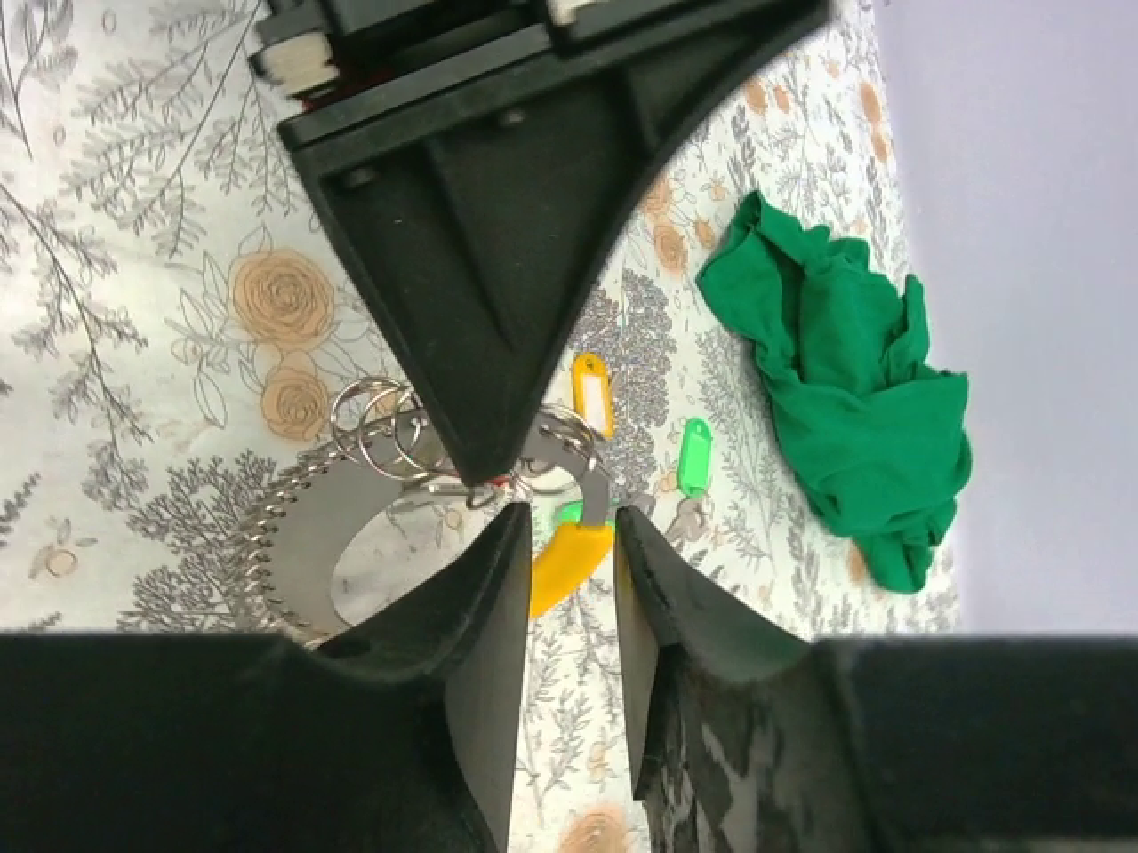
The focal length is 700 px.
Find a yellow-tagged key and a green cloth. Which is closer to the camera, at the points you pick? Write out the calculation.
Yellow-tagged key: at (591, 374), depth ~ 36.0 cm
Green cloth: at (866, 418), depth ~ 43.7 cm
Comparison: 36.0 < 43.7
Closer to the camera: yellow-tagged key
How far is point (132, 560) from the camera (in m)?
0.22
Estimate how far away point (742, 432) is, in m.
0.45
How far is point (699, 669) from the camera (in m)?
0.07
